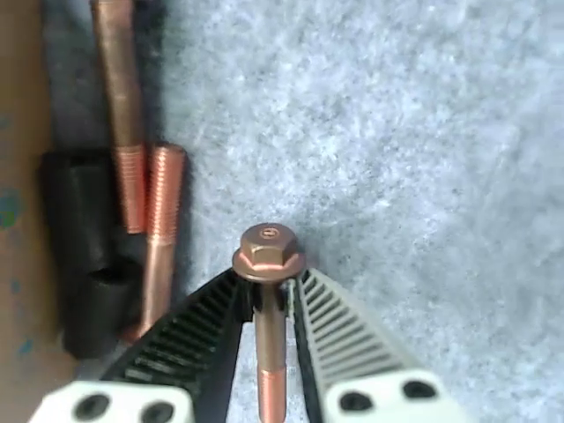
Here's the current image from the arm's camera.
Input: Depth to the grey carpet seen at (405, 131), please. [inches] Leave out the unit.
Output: 4.4
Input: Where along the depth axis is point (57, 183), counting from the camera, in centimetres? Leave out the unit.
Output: 10.7
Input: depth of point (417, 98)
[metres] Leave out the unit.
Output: 0.107
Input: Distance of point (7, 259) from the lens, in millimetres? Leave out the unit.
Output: 105
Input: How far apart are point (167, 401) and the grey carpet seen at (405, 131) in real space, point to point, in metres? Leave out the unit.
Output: 0.088
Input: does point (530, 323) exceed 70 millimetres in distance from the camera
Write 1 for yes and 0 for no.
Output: 1
